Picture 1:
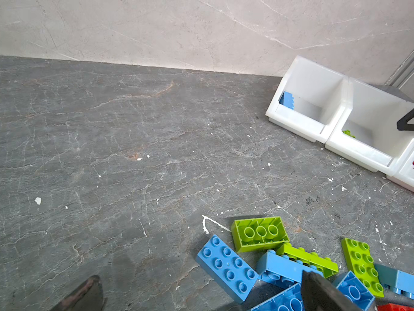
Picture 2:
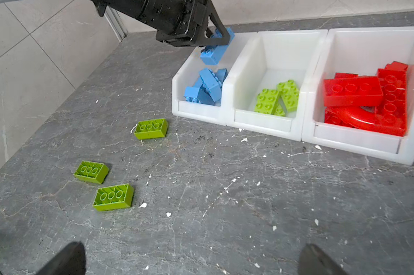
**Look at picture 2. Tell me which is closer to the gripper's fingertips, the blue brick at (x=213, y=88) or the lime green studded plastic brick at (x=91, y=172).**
blue brick

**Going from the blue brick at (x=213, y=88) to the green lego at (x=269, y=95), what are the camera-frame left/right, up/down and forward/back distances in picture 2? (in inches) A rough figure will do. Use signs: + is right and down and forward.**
(+4, +1, -1)

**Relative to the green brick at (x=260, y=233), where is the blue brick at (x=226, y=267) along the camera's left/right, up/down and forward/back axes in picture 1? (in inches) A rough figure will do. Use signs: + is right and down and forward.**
(-2, +1, -1)

